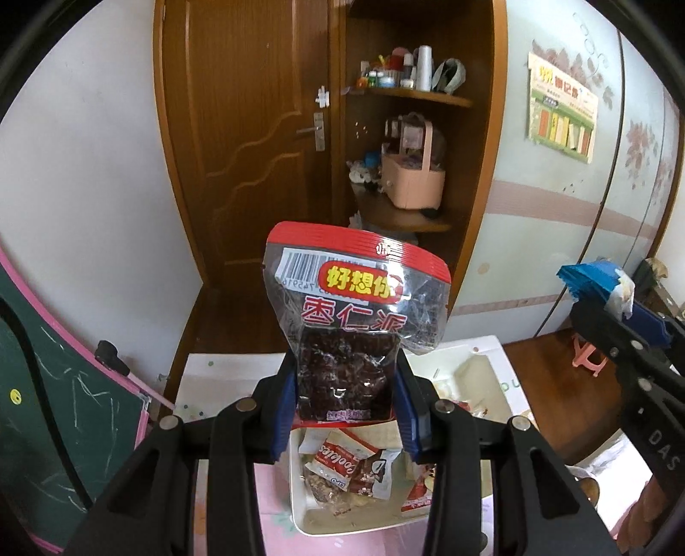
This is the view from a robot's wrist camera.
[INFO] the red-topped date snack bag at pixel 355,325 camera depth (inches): 4
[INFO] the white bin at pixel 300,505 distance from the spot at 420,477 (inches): 6
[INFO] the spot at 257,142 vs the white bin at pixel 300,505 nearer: white bin at pixel 300,505
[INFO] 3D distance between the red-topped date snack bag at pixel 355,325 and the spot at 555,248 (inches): 47
